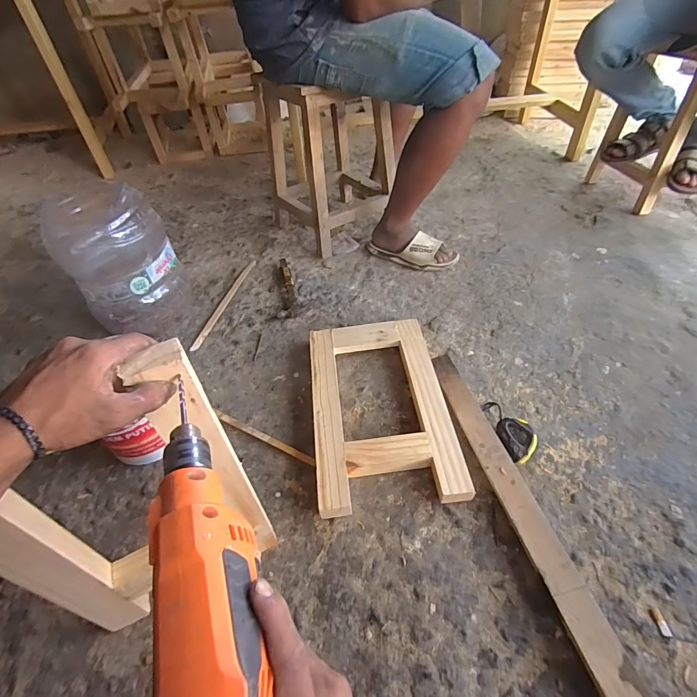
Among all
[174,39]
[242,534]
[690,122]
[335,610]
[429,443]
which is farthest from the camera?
[174,39]

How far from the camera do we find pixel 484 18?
2.061 meters

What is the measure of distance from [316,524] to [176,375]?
42.6 centimetres

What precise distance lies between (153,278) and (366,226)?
72.1 centimetres

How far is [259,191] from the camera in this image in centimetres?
163.8

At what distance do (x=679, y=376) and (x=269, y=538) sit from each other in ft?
2.850

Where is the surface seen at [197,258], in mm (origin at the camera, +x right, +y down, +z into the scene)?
(-506, -302, 1317)

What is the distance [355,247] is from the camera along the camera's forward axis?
4.156ft

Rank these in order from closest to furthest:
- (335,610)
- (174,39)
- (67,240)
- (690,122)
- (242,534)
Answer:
(242,534), (335,610), (67,240), (690,122), (174,39)

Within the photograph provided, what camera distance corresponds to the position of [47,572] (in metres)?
0.428

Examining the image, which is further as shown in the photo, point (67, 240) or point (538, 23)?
point (538, 23)

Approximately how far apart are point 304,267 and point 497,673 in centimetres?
101.8

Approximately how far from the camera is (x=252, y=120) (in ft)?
7.470

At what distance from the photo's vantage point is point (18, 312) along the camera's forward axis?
47.42 inches

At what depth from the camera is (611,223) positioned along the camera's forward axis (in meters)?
1.257

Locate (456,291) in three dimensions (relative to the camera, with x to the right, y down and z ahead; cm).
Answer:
(29.4, -15.5, 107.5)

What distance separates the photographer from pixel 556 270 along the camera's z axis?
1.107 meters

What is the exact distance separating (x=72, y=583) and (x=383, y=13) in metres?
1.120

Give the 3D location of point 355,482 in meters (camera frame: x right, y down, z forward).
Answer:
(0.014, 0.246, 0.720)

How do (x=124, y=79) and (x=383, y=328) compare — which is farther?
(x=124, y=79)

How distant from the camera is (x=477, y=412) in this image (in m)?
0.767

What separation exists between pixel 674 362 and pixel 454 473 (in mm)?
571

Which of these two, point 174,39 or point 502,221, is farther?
point 174,39
